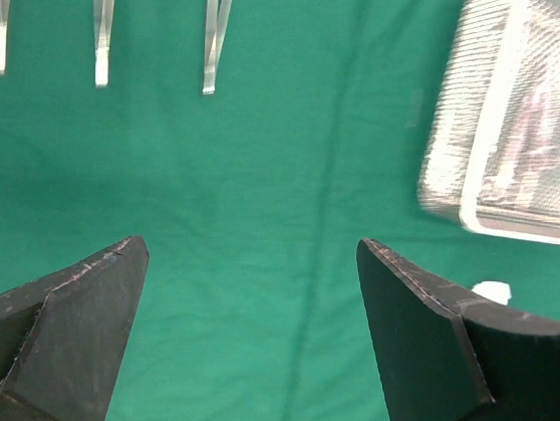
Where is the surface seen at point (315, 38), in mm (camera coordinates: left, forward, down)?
(-31, 338, -148)

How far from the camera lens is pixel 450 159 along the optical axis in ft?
1.23

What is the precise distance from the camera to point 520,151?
1.510 ft

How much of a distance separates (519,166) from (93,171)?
455 mm

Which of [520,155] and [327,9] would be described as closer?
[327,9]

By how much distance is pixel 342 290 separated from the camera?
0.41m

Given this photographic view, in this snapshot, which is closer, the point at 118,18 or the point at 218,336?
the point at 118,18

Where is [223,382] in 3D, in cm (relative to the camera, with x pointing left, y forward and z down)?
(5.6, 38.5, 16.8)

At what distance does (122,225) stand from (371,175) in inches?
9.32

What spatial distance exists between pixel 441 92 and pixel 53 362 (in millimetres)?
408

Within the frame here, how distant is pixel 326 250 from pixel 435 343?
0.31 m

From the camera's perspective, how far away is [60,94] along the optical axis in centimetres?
27.5

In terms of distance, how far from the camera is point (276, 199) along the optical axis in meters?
0.36

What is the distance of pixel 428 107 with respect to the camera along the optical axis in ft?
1.31

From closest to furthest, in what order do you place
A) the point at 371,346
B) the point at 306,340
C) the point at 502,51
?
1. the point at 502,51
2. the point at 306,340
3. the point at 371,346

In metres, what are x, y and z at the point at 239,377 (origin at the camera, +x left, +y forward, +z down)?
(0.040, 0.390, 0.165)

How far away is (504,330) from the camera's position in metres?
0.06

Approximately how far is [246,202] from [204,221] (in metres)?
0.04

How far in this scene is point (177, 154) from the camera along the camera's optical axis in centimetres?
31.7

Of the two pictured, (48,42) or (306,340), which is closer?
(48,42)

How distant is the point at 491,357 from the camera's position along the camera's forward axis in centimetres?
6.3

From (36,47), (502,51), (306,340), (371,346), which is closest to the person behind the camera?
(36,47)

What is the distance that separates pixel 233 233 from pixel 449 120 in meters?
0.23
